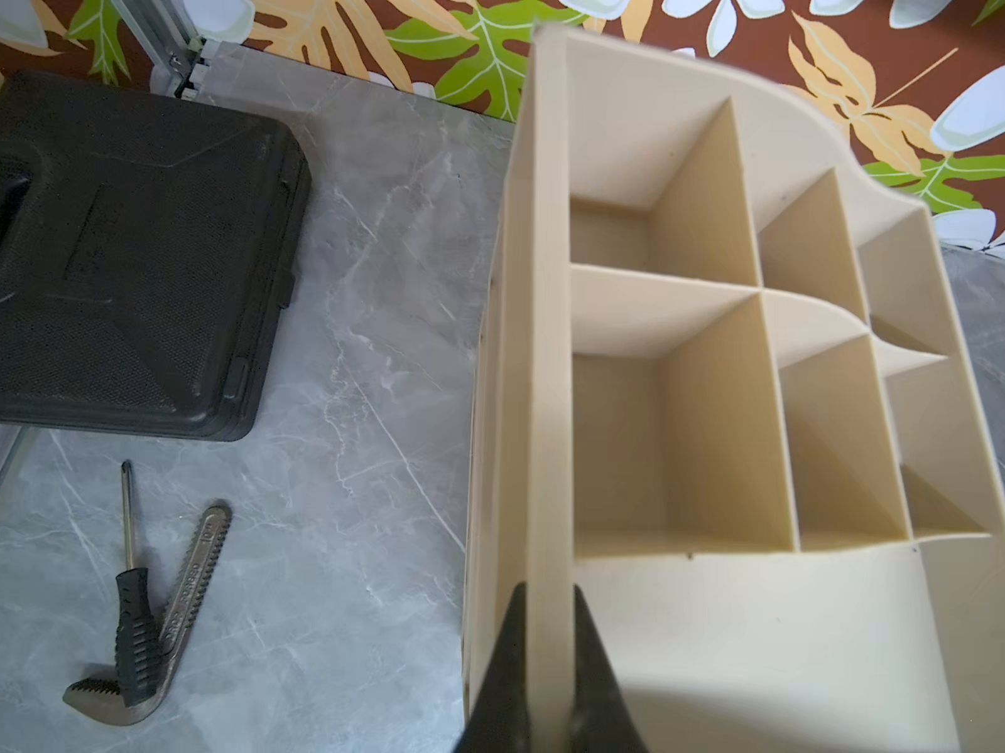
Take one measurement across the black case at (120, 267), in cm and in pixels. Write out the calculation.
Real size ~ 22.8 cm
Opposite edges: (89, 428), (155, 96)
Size in the image = sqrt((155 - 89)**2 + (428 - 96)**2) = 338 px
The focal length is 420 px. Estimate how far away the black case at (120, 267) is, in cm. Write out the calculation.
Depth = focal length * real size / size in the image = 420 * 22.8 / 338 = 28.3 cm
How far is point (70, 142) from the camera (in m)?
0.291
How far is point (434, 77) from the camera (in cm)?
43.9
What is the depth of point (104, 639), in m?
0.275
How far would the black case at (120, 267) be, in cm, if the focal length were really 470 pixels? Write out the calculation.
Depth = focal length * real size / size in the image = 470 * 22.8 / 338 = 31.7 cm
